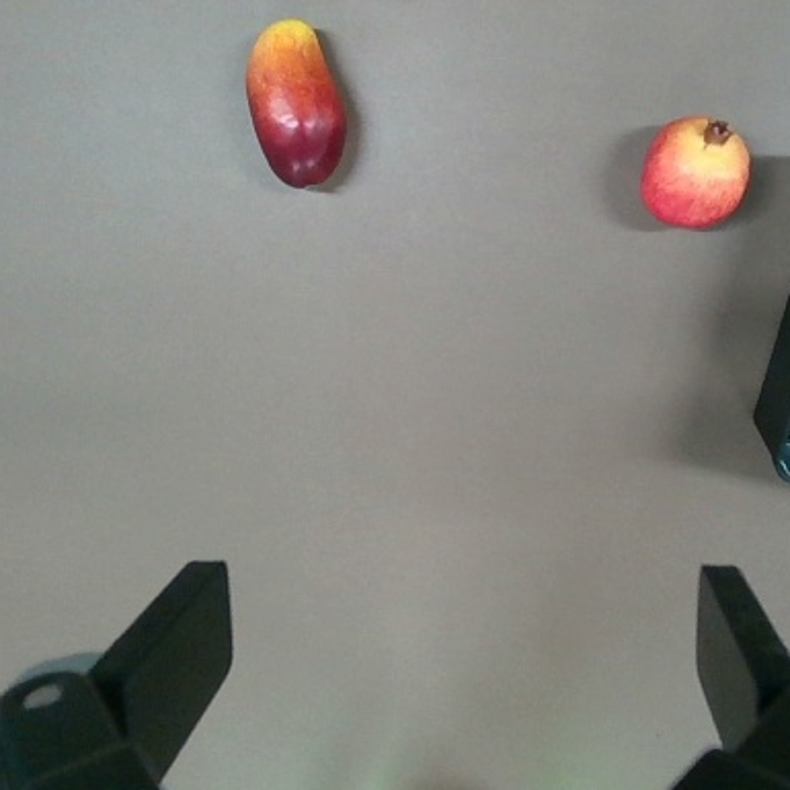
Prompt: Does the apple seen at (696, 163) span less than 10 centimeters in width?
Response: yes

Prompt: Which way must the apple move to be centred horizontally in the photo, right or left?
Response: left

